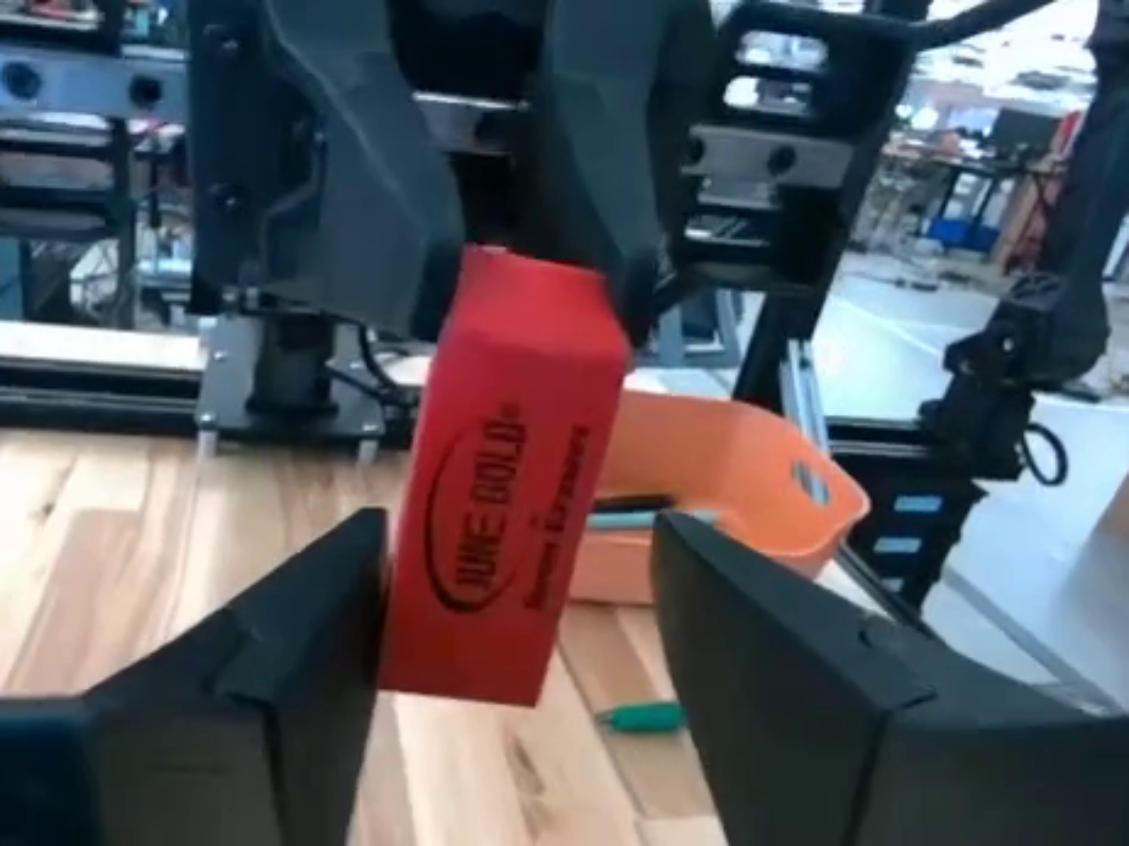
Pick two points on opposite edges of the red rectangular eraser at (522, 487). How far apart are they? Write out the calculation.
Physical span ≈ 2.1 cm
Opposite edges: (413, 460), (593, 506)
Span in pixels = √((593 − 413)² + (506 − 460)²) = 186 px
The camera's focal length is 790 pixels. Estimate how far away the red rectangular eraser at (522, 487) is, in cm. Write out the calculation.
Distance = focal length × physical span ÷ span in pixels = 790 × 2.1 ÷ 186 = 8.9 cm
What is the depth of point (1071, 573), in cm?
235.2
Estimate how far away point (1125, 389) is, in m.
3.723
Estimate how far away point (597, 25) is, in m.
0.134
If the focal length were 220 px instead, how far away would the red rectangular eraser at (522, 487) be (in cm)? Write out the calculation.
Distance = focal length × physical span ÷ span in pixels = 220 × 2.1 ÷ 186 = 2.5 cm
